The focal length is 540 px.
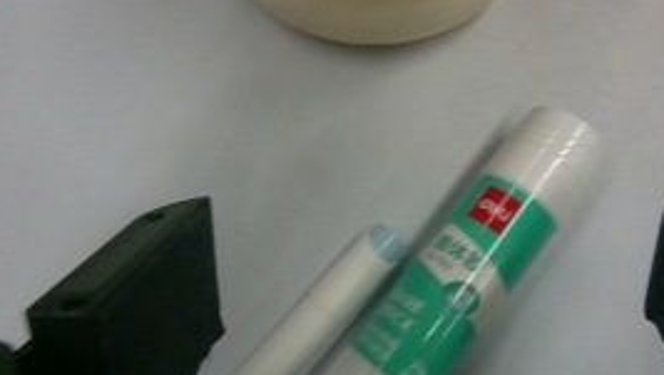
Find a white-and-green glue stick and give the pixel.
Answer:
(463, 279)

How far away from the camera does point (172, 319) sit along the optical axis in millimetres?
83

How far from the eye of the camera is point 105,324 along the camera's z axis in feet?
0.220

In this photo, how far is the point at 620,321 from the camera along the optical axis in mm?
144

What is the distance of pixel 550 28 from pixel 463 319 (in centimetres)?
10.3

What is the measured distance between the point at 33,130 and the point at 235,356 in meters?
0.099

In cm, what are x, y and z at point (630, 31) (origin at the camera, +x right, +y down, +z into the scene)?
(9.7, -5.1, 16.9)

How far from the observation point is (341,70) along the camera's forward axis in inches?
6.93

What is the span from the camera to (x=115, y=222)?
0.170 metres

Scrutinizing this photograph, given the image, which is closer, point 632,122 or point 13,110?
point 632,122

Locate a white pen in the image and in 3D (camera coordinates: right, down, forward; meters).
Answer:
(284, 373), at (-0.012, 0.050, 0.143)

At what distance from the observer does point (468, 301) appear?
0.416 feet

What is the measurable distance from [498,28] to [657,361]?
11.2 centimetres

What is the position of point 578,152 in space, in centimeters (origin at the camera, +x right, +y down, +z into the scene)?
(6.5, -0.9, 13.7)

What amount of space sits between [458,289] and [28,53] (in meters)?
0.161

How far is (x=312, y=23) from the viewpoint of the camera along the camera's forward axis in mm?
163

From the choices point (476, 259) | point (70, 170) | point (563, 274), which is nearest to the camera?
point (476, 259)

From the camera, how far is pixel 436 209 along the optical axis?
159 mm

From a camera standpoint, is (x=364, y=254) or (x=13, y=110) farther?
(x=13, y=110)
